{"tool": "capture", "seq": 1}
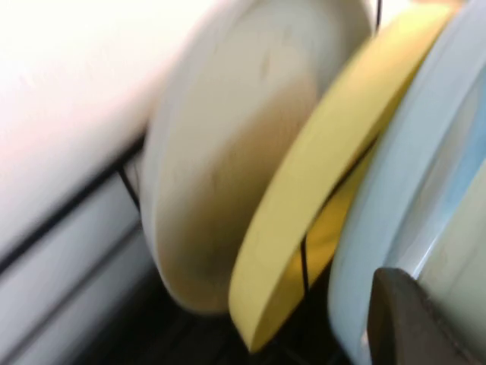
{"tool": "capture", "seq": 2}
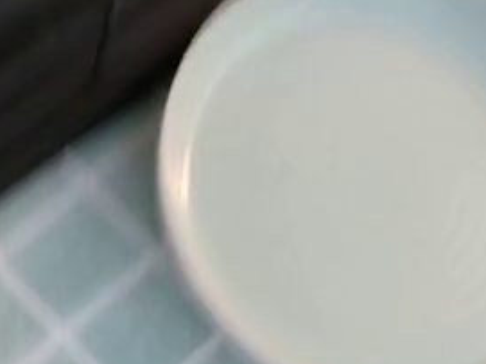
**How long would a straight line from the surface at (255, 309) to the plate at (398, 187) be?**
8.2 cm

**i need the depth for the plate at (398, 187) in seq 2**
44.1 cm

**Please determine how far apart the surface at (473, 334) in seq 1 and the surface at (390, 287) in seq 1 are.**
1.8 cm

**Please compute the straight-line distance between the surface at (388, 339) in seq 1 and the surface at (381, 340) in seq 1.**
0.8 cm

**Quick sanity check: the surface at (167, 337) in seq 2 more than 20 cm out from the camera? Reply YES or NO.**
YES

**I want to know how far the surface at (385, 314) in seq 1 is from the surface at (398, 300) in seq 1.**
0.7 cm

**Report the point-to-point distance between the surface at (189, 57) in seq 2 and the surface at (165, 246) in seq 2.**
7.4 cm

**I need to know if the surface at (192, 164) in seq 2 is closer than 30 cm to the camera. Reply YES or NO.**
NO

